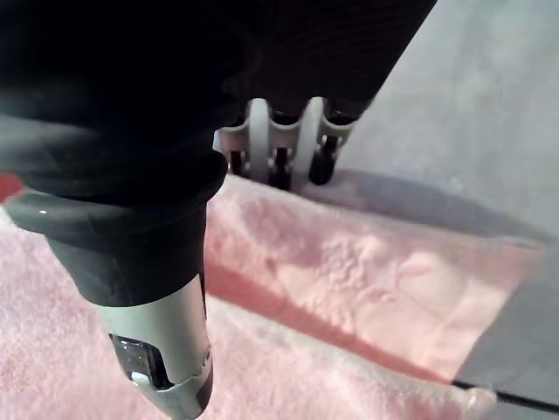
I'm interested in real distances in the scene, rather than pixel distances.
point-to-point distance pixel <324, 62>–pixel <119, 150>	5 cm.
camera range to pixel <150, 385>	8 cm.
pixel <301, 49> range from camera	6 cm.
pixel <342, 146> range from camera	15 cm.
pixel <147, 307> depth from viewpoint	7 cm.
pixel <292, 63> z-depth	6 cm.
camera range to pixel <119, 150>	5 cm.
